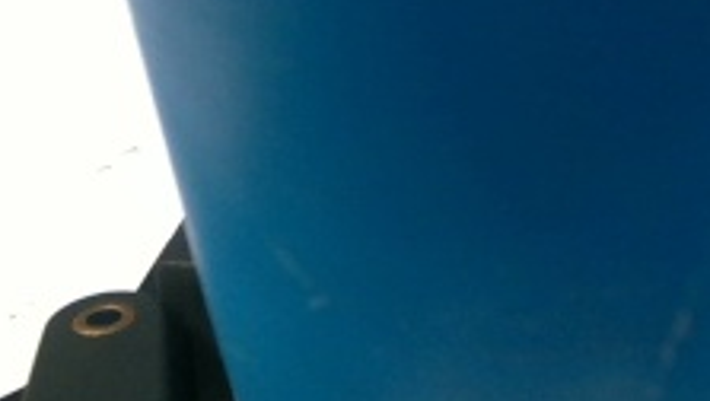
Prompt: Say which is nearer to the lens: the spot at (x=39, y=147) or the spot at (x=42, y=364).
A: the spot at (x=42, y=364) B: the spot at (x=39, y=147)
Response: A

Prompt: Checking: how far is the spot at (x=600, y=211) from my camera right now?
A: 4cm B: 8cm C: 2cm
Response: A

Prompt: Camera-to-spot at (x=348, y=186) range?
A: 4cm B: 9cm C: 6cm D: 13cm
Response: A

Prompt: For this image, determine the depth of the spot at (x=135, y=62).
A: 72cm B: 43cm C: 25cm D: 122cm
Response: C

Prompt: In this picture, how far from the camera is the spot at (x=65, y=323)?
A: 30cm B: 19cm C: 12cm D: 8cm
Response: D

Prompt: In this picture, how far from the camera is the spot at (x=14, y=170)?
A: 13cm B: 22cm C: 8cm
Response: B

